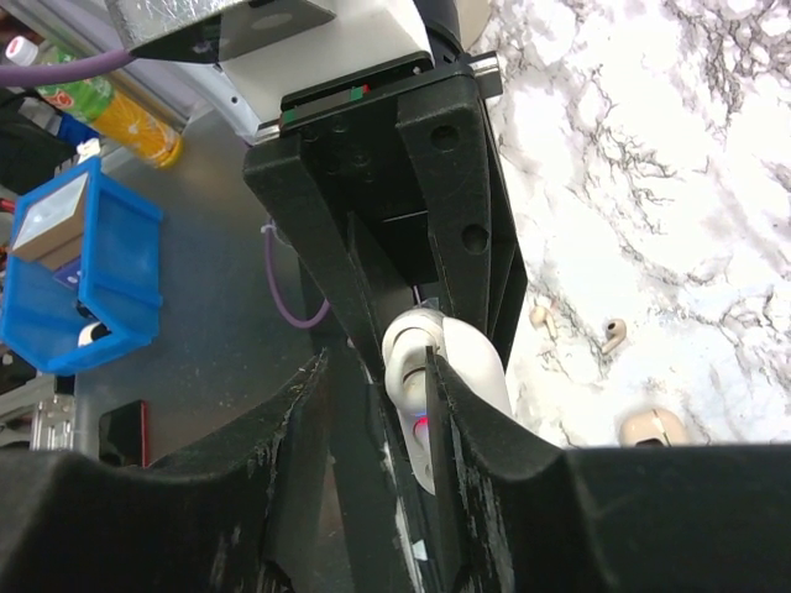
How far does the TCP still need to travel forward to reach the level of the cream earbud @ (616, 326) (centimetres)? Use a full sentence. In the pointing direction, the distance still to close between the jaws and the cream earbud @ (616, 326) is 15.7 cm.
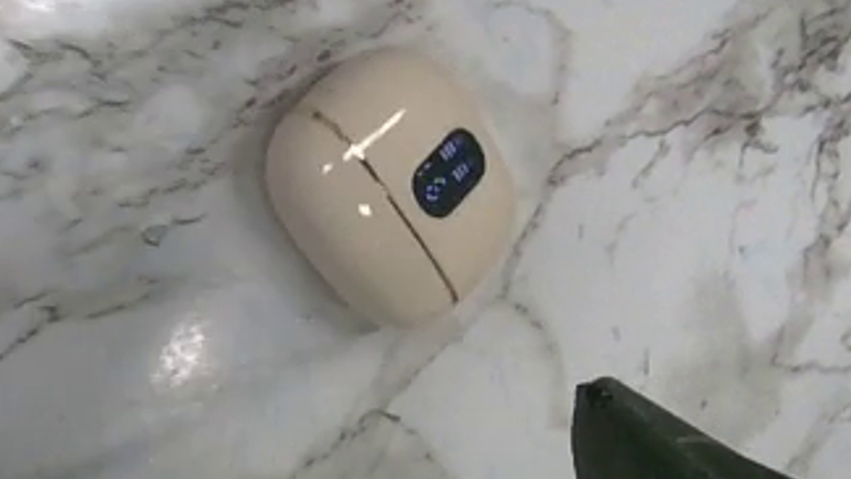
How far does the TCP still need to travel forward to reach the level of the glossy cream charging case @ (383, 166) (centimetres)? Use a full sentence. In the pointing direction, the distance still to close between the jaws and the glossy cream charging case @ (383, 166) is 5.9 cm.
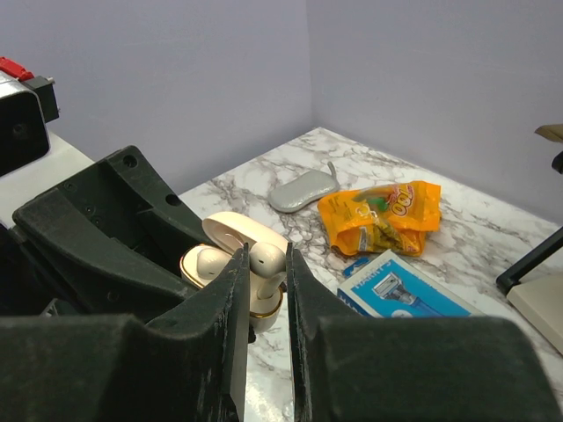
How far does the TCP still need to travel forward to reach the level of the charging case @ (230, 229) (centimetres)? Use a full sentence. In the pointing direction, the distance still to close between the jaws and the charging case @ (230, 229) is 1.8 cm.
